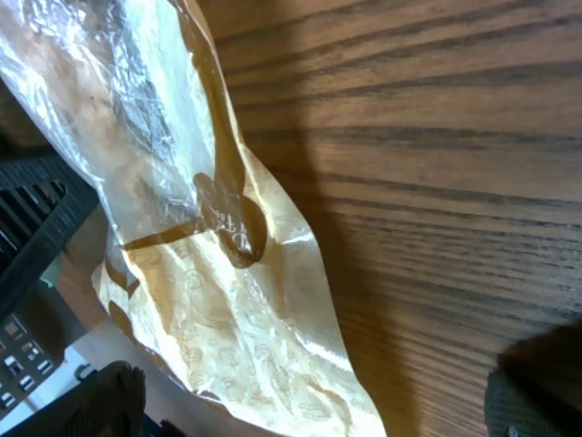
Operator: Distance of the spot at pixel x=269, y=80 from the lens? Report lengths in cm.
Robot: 9.4 centimeters
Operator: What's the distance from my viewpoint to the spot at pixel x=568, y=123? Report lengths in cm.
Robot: 5.8 centimeters
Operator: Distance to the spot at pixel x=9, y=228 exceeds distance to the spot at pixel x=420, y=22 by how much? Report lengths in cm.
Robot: 9.3 centimeters
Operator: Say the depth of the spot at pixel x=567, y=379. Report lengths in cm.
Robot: 8.2 centimeters
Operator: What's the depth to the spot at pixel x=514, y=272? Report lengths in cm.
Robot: 7.7 centimeters
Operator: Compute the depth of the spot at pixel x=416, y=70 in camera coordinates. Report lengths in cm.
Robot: 7.0 centimeters
